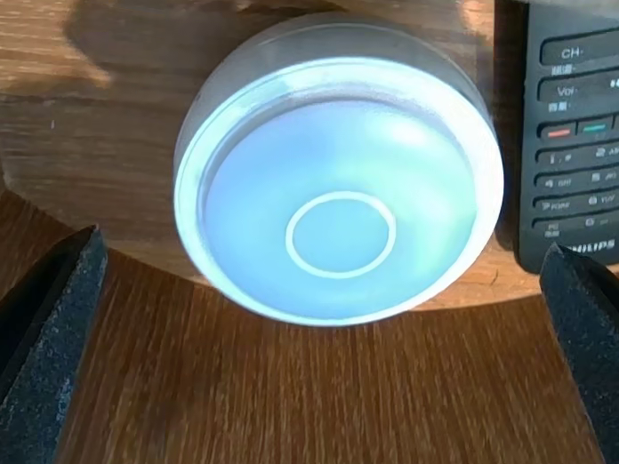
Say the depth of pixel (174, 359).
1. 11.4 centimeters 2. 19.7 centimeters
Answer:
2.
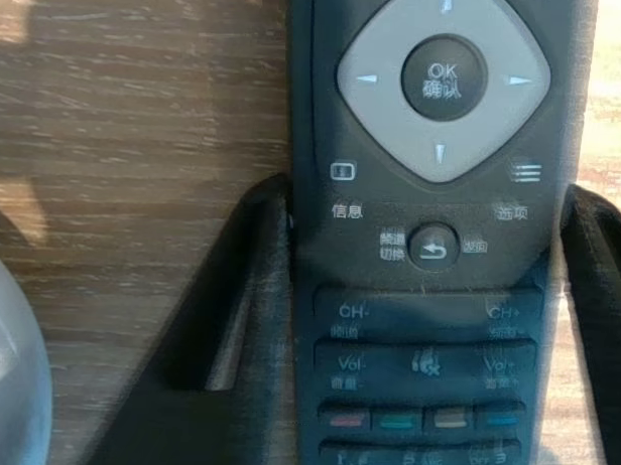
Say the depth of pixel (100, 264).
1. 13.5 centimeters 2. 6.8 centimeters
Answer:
1.
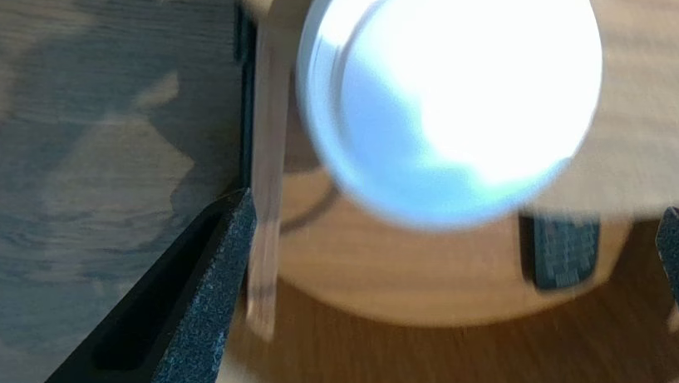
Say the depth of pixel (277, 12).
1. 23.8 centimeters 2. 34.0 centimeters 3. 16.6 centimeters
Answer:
3.
